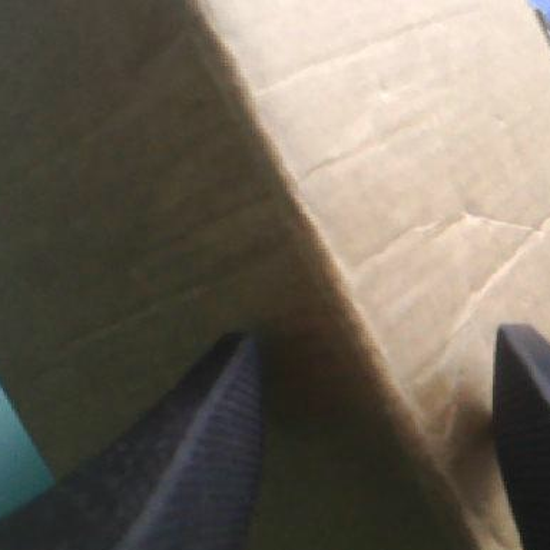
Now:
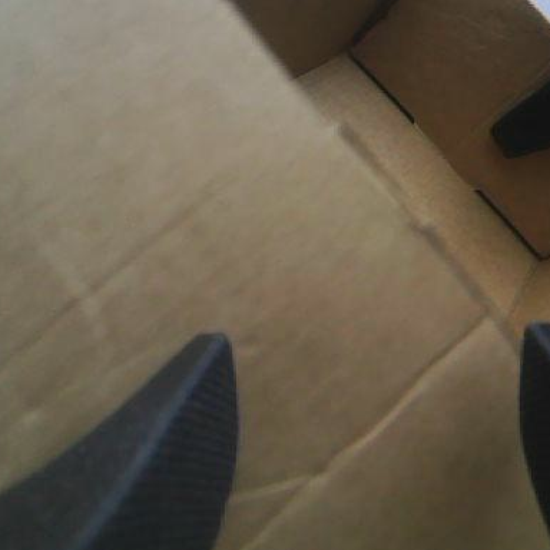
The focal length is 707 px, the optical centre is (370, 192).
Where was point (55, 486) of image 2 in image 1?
on the gripper
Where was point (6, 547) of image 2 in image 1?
on the gripper
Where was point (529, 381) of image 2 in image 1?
on the gripper
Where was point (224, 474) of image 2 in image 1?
on the gripper
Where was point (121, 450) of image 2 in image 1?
on the gripper
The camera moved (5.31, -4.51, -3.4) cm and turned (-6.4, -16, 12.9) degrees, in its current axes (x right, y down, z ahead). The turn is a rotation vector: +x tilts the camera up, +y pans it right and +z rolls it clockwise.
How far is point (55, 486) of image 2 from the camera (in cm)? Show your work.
Same point in image 1: it moves with the camera, so can't triangulate
Depth by eye ≈ 7.5 cm
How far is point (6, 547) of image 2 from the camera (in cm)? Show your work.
Same point in image 1: it moves with the camera, so can't triangulate
Depth by eye ≈ 6.3 cm
